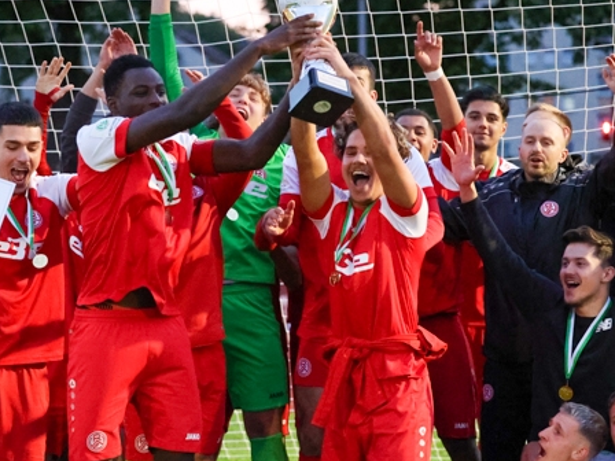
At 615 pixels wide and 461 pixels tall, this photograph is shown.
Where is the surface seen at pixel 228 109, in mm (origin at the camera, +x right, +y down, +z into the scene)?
(-377, -579, 6292)

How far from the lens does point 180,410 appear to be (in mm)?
5375

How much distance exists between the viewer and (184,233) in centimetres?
574

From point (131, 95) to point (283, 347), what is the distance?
5.48 ft

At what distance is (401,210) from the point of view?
17.7 feet

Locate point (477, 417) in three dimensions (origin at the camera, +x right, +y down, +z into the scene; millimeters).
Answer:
(836, 926, 6544)

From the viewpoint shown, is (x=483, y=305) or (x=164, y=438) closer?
(x=164, y=438)

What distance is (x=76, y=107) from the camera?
265 inches

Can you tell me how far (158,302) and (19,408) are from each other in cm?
95

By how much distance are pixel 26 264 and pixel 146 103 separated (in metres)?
0.98

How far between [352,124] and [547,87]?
29.6ft

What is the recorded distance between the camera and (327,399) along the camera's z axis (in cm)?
552

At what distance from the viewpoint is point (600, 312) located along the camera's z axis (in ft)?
19.6

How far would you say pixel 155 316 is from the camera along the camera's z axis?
17.7ft

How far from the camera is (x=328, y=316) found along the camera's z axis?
649 cm

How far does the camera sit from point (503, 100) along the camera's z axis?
279 inches

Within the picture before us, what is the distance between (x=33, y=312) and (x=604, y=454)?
2.60m

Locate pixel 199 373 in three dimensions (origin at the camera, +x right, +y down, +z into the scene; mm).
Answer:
(-492, 656, 6001)

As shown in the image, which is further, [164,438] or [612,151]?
[612,151]

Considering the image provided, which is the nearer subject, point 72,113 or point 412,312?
point 412,312

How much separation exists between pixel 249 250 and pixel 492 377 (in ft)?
4.45
